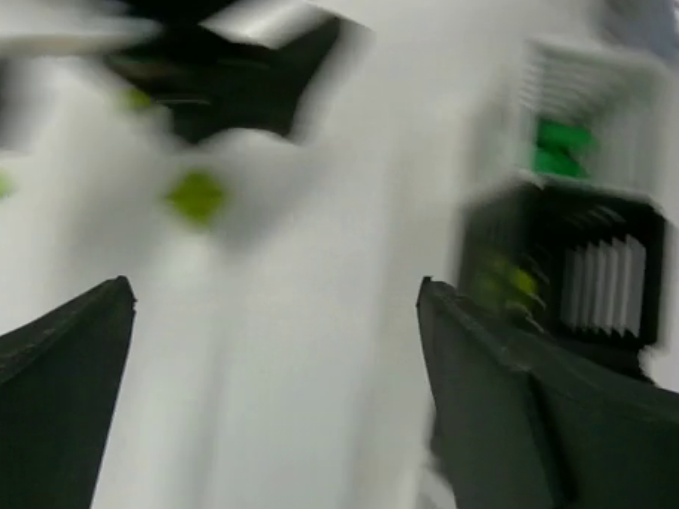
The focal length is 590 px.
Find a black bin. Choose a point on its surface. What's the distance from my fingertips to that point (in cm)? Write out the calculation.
Where the fingertips would meet: at (272, 295), depth ≈ 14.9 cm
Black bin: at (563, 258), depth ≈ 40.5 cm
Ahead = object depth − fingertip depth = 40.5 − 14.9 = 25.6 cm
Right of the fingertips ≈ 19.1 cm
Down from the fingertips ≈ 0.7 cm
Distance = √(ahead² + right² + down²) = √(25.6² + 19.1² + 0.7²) = 31.9 cm
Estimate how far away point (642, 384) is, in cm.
8.1
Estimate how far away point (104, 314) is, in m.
0.133
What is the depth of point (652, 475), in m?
0.053
